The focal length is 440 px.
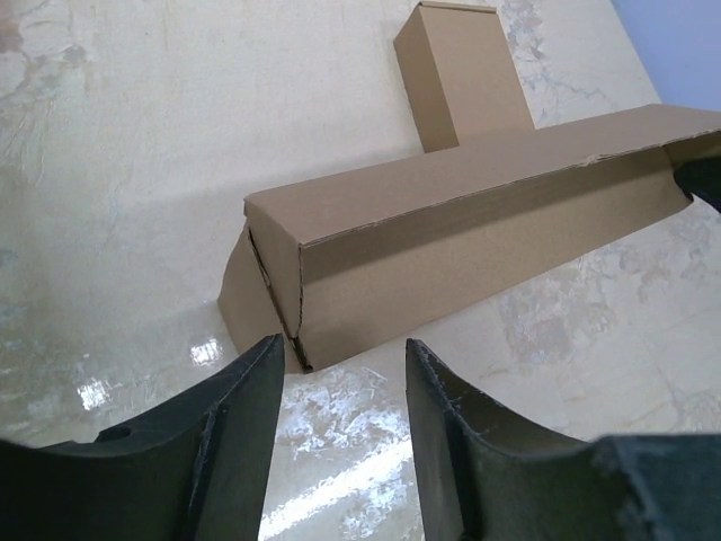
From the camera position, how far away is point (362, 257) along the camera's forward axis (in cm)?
17.6

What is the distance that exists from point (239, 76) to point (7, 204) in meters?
0.20

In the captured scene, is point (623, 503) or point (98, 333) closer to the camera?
point (623, 503)

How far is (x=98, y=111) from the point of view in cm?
33.0

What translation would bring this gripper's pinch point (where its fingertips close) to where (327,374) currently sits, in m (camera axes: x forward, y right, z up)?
(0.195, -0.023, -0.054)

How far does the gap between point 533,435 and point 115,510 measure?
60 mm

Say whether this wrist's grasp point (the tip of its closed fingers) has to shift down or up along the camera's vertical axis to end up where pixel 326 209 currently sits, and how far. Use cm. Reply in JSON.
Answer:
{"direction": "up", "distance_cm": 4.6}

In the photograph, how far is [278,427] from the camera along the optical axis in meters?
0.32

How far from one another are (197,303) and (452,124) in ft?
0.85

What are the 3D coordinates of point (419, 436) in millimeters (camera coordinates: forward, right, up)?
(107, 13, -40)

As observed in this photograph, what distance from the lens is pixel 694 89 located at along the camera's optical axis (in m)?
0.59

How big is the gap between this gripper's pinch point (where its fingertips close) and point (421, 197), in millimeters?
57

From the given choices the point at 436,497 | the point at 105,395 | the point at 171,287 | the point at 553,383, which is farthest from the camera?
the point at 553,383

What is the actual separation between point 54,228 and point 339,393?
0.24 m

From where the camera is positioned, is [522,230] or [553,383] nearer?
[522,230]

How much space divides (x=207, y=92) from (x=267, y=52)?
0.07 meters

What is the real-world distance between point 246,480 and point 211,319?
0.793 feet

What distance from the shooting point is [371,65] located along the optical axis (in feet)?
1.41

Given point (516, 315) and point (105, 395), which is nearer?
point (105, 395)

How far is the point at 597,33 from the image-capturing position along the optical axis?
1.879 ft

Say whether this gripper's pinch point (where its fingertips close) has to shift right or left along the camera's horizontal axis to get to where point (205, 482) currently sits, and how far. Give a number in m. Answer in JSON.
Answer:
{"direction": "left", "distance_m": 0.019}

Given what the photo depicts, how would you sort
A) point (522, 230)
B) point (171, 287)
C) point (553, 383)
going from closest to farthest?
1. point (522, 230)
2. point (171, 287)
3. point (553, 383)

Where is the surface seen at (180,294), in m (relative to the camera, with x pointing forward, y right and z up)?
(0.320, -0.137, -0.015)

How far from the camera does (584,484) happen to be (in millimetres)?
36

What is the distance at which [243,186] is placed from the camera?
1.168ft

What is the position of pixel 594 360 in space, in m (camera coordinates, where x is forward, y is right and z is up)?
(0.439, 0.228, -0.087)

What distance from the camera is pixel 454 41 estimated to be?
0.41 m
